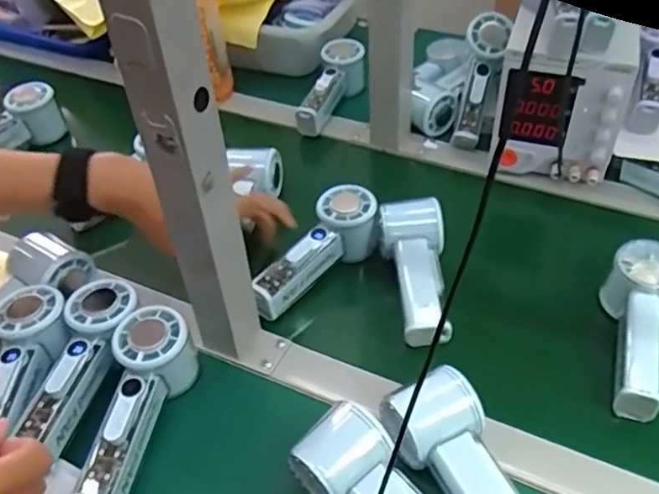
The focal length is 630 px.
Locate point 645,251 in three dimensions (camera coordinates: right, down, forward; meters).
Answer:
(0.281, 0.004, 0.546)

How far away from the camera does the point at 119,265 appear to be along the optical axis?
2.490 ft

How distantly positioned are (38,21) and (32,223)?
24.39 inches

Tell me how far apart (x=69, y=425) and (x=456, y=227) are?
502mm

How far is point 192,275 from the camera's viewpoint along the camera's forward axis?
1.634ft

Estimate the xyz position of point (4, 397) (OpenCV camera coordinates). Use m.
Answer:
(-0.241, 0.112, 0.472)

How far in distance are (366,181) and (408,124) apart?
0.094 meters

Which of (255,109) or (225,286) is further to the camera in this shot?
(255,109)

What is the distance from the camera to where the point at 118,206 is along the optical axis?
1.768 feet

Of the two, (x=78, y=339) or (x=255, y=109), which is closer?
(x=78, y=339)

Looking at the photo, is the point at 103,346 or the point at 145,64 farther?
the point at 103,346

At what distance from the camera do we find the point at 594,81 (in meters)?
0.611

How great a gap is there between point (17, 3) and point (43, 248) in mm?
665

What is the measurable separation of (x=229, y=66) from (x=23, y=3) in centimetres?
46.1

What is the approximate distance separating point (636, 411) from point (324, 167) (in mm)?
486

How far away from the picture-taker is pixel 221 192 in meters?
0.442

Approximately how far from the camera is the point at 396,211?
1.997 ft

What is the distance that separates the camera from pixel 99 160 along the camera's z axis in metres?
0.523

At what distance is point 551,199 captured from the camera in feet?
2.483

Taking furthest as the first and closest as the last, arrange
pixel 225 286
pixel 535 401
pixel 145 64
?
pixel 535 401
pixel 225 286
pixel 145 64

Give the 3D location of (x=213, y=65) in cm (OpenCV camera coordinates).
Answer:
(-15.3, -24.1, 83.5)

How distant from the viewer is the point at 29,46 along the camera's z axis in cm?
114.5

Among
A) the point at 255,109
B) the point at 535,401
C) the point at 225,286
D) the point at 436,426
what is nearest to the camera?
the point at 436,426
